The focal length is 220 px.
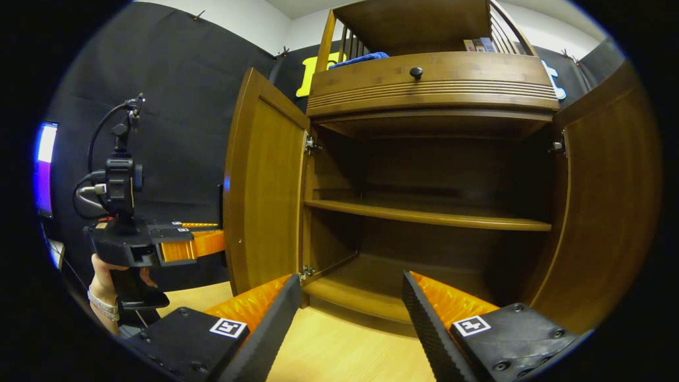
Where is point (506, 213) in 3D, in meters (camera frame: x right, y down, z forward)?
(0.404, 0.068, 0.394)

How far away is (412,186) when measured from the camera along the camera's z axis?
716 mm

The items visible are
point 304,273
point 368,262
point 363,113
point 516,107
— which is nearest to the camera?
point 516,107

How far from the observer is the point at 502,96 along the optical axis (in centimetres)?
25.5

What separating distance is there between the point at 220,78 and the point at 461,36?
1.18 metres

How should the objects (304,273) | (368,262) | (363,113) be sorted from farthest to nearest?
(368,262) → (304,273) → (363,113)

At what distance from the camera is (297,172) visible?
47.1 centimetres

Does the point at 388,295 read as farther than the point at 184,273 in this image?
No

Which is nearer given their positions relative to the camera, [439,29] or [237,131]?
[237,131]

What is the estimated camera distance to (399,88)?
1.197ft

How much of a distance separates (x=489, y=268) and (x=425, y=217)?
0.48 m

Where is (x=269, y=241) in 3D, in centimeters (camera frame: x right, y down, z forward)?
(-13.4, 11.0, 37.8)

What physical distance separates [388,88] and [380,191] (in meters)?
0.47

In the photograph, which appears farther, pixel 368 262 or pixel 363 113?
pixel 368 262

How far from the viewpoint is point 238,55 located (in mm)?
886

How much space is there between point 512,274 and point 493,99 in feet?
1.61

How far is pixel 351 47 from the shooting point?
67.1 cm

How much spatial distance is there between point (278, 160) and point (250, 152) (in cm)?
8.8

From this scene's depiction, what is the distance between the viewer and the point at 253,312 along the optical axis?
0.296 feet

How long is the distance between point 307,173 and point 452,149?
49.9cm

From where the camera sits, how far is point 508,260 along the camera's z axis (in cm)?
45.2

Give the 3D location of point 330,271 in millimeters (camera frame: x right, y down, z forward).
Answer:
(-31, 301, 646)

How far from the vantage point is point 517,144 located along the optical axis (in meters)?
0.48
